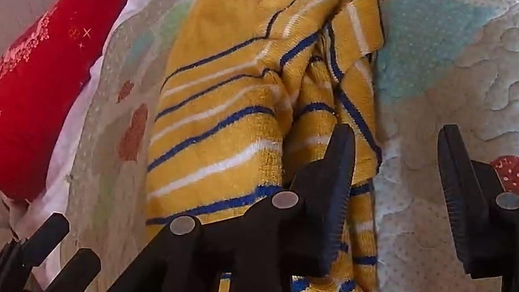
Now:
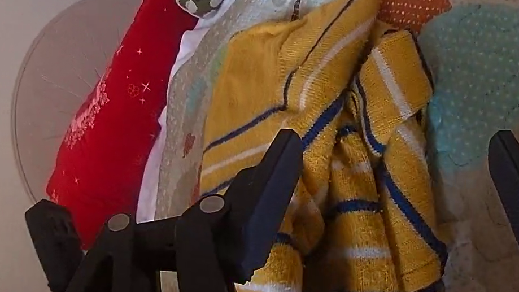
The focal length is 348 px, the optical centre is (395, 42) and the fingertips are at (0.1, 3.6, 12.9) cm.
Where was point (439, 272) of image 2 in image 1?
[375, 171]
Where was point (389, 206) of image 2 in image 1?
[343, 113]
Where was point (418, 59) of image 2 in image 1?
[378, 18]
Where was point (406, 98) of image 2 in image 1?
[366, 41]
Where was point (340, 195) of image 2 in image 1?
[308, 99]
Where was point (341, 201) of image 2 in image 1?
[308, 104]
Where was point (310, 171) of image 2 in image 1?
[289, 77]
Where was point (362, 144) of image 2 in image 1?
[326, 70]
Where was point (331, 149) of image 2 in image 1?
[305, 66]
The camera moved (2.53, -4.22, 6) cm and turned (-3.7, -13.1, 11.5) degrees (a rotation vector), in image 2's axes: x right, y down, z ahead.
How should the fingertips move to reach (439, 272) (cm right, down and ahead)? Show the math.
Same point in image 1: (375, 171)
Lens distortion: too large to triangulate
Depth ≈ 12.5 cm
Right of the camera ≈ 1.9 cm
Down from the camera ≈ 9.9 cm
From the fingertips = (right, down, depth) - fingertips = (1.9, 9.9, 12.5) - (0.1, 3.6, 12.9) = (1.8, 6.3, -0.4) cm
Would the fingertips close on that exact spot? no
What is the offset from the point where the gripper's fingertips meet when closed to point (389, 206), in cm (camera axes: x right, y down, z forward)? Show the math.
Same point in image 1: (343, 113)
Lens distortion: too large to triangulate
Depth ≈ 14.1 cm
Right of the camera ≈ -0.3 cm
Down from the camera ≈ 7.2 cm
From the fingertips = (right, down, depth) - fingertips = (-0.3, 7.2, 14.1) - (0.1, 3.6, 12.9) = (-0.4, 3.6, 1.2) cm
Would the fingertips close on that exact spot? no
